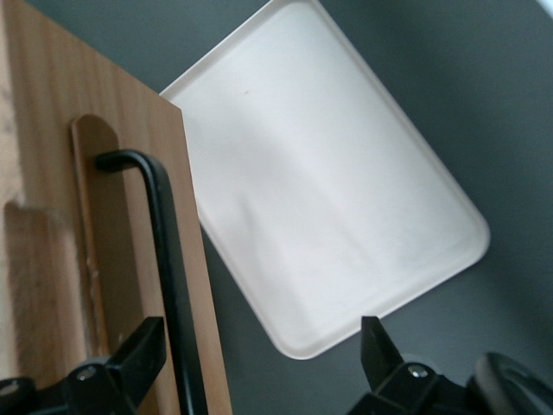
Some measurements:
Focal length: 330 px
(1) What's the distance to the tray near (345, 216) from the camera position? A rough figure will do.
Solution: The image puts the tray near (345, 216) at a depth of 39 cm.
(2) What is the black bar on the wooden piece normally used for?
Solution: Pulling it open
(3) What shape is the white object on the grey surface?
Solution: Rectangle with rounded corners
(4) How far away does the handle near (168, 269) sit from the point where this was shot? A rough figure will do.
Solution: Looking through the camera, the handle near (168, 269) is about 16 cm away.
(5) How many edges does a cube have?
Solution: Twelve
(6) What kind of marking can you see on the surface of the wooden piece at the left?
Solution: It has natural wood grain lines.
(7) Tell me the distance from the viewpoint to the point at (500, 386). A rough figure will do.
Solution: The image puts the point at (500, 386) at a depth of 9 cm.
